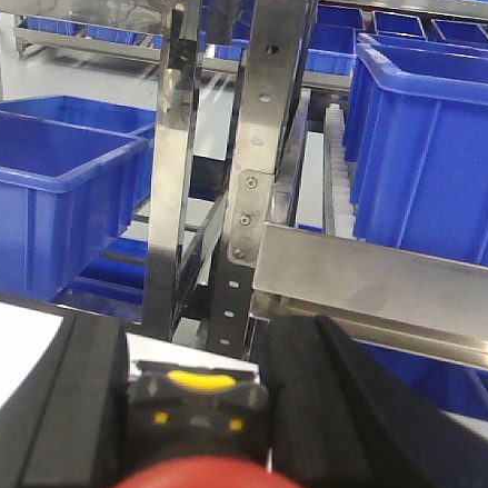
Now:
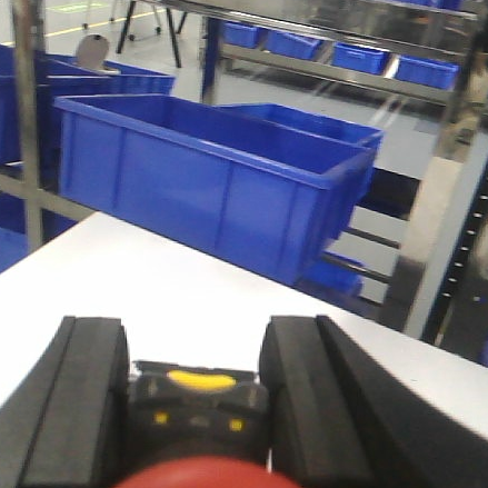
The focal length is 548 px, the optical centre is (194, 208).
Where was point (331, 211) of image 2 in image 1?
[93, 211]
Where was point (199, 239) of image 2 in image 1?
out of view
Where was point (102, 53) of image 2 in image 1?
out of view
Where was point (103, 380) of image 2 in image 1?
on the gripper
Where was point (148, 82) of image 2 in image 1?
out of view
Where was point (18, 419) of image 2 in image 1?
on the gripper
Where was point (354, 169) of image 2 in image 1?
[108, 163]
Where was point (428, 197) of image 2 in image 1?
[160, 189]
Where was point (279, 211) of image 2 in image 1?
[20, 222]
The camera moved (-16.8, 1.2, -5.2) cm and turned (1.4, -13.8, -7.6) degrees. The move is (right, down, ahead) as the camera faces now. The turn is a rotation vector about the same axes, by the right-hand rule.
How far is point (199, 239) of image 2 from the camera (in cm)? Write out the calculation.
In image 1: out of view, so can't triangulate
Estimated depth ≈ 84.1 cm
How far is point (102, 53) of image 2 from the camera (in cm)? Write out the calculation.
In image 1: out of view, so can't triangulate
Estimated depth ≈ 161.0 cm
